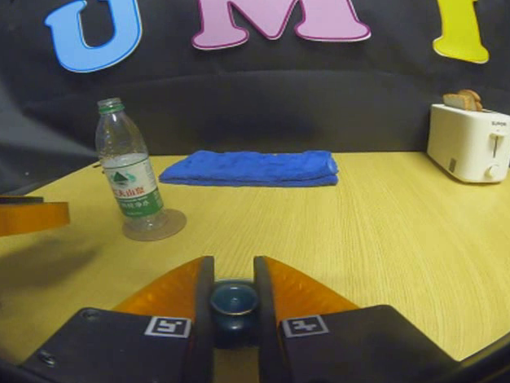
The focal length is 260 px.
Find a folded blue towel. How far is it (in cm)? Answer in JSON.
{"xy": [251, 167], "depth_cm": 54.7}
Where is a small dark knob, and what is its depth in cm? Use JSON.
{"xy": [233, 298], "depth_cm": 10.2}
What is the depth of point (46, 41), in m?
0.557
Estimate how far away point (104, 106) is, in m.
0.301
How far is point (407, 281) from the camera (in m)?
0.202
